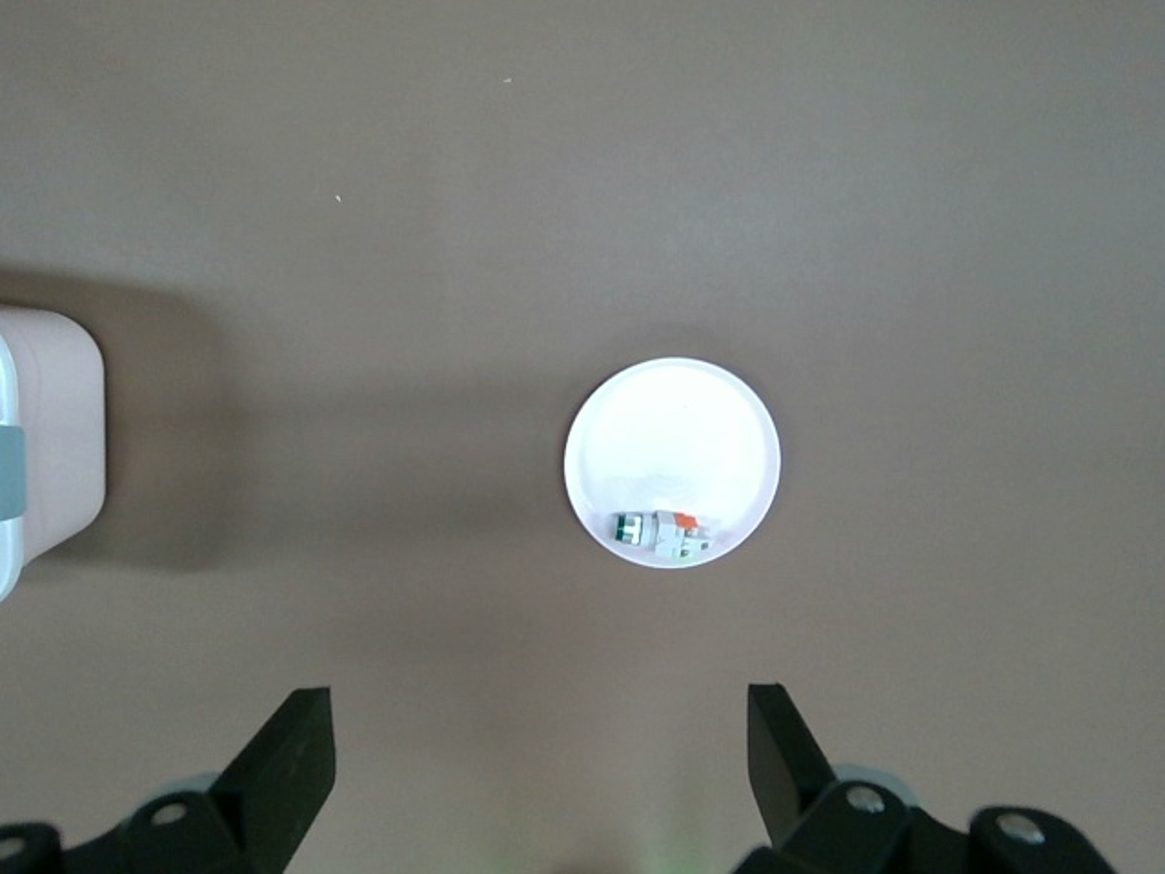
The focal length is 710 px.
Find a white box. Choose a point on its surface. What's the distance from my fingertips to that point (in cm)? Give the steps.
Where the fingertips would meet: at (539, 696), depth ~ 16.4 cm
White box: at (50, 363), depth ~ 52.4 cm
Ahead = object depth - fingertip depth = 52.4 - 16.4 = 36.0 cm
Right of the fingertips ~ -39.2 cm
Down from the fingertips ~ -11.7 cm
Total distance = sqrt(ahead**2 + right**2 + down**2) = sqrt(36.0**2 + (-39.2)**2 + (-11.7)**2) = 54.5 cm
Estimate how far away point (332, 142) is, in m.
0.569
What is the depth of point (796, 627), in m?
0.651
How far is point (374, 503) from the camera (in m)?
0.629
